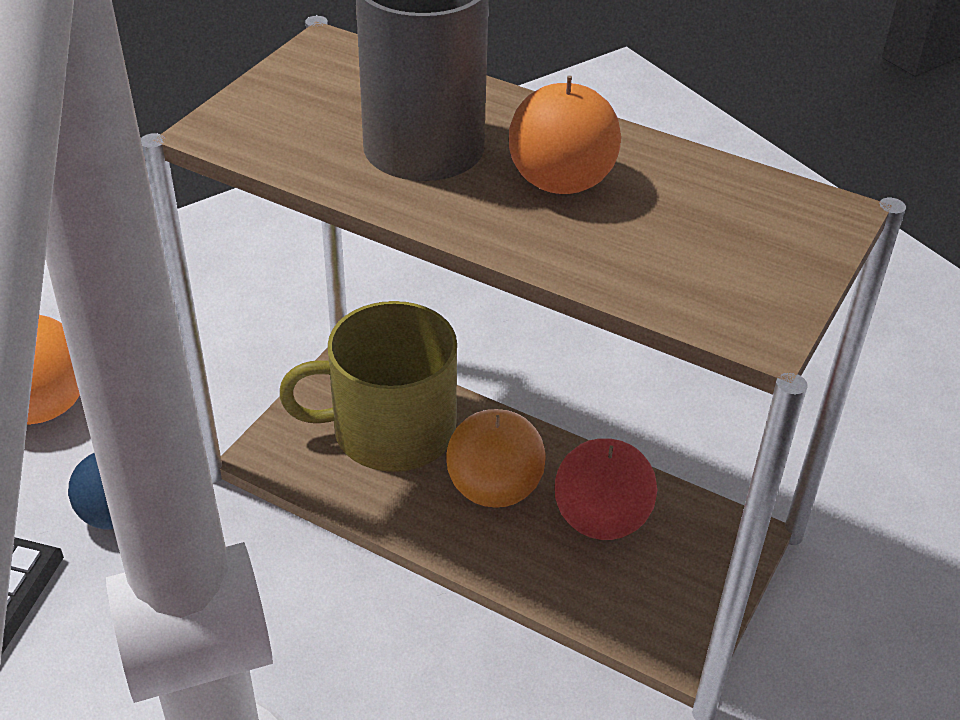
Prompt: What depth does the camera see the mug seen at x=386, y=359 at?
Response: 0.960 m.

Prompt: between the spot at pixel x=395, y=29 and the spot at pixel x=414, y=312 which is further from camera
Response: The spot at pixel x=414, y=312.

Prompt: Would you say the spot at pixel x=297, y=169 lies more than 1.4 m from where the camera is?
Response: No.

